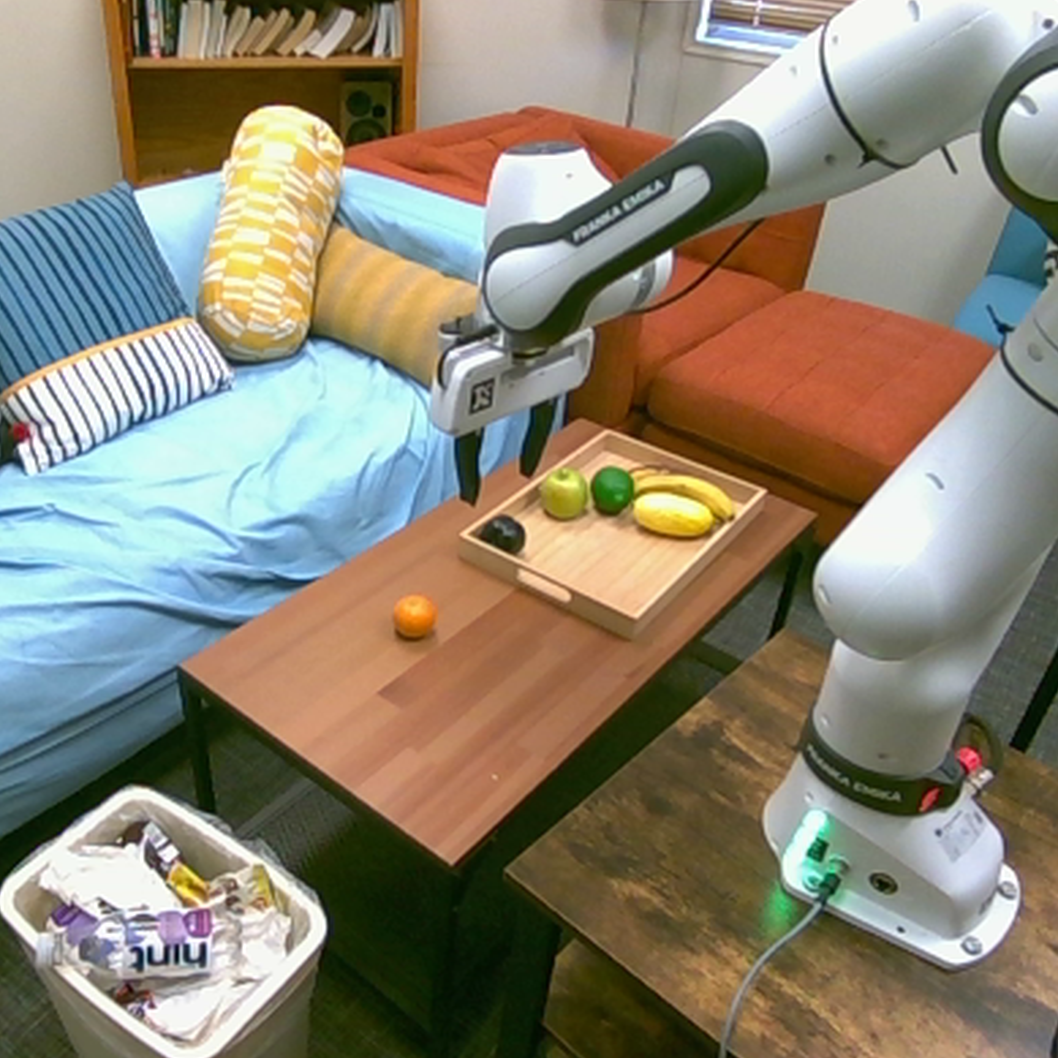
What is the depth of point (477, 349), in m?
1.01
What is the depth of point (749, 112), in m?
0.73
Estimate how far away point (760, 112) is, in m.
0.73
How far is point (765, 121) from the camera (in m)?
0.72
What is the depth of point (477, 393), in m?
1.02
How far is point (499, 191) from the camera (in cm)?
94.3
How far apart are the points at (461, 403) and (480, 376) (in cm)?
3.2
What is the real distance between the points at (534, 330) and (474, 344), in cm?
14.5
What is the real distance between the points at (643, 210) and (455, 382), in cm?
26.5
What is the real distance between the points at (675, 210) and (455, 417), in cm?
30.9
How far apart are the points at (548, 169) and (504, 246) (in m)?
0.11
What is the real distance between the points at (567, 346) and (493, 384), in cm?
10.7
